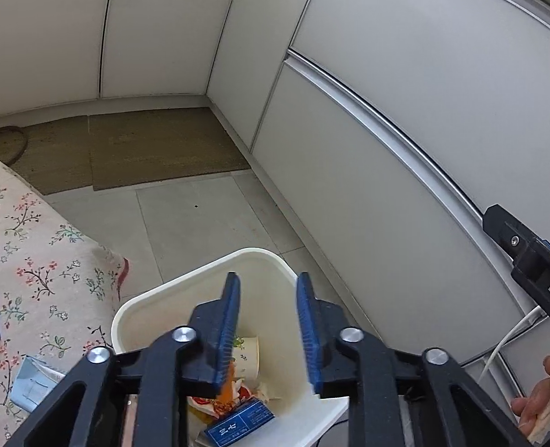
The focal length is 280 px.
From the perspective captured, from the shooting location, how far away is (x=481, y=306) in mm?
337

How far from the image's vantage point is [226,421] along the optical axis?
354 millimetres

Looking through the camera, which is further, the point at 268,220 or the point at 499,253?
the point at 268,220

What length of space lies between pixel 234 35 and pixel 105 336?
0.869 m

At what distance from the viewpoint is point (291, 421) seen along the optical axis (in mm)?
319

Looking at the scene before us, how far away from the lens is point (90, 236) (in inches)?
21.51

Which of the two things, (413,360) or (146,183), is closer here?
(413,360)

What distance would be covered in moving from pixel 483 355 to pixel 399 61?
0.499m

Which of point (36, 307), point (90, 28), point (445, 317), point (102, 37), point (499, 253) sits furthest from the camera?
point (102, 37)

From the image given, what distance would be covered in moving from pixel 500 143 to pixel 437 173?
114 mm

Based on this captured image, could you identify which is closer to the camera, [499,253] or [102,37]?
[499,253]

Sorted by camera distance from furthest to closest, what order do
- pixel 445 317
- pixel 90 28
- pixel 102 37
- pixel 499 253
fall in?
pixel 102 37
pixel 90 28
pixel 445 317
pixel 499 253

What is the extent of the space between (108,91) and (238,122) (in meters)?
0.466

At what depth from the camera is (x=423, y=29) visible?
318 millimetres

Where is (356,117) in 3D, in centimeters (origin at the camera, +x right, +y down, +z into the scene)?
(14.8, -19.0, 47.1)

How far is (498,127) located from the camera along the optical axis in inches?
10.89

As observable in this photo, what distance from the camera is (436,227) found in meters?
0.391

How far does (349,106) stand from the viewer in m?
0.483

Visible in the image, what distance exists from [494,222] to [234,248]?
59.2 centimetres

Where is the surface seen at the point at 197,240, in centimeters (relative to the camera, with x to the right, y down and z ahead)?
(-18.1, 4.1, 64.9)

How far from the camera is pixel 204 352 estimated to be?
0.076 meters

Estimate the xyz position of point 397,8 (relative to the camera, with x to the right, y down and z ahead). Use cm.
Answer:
(20.8, -35.6, 33.6)

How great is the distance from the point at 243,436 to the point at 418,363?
1.330 feet
